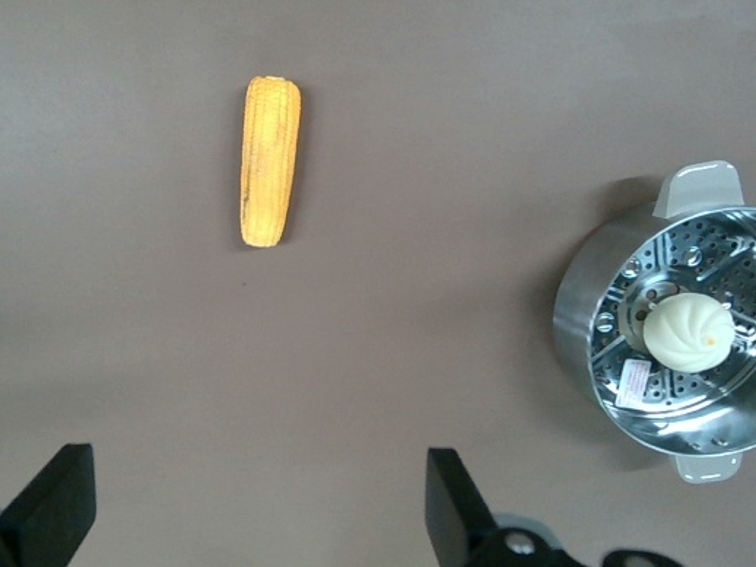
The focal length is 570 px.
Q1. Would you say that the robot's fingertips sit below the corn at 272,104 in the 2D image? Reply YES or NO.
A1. YES

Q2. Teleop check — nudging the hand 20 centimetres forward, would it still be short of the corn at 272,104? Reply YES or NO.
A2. YES

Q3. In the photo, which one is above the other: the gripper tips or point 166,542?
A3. the gripper tips

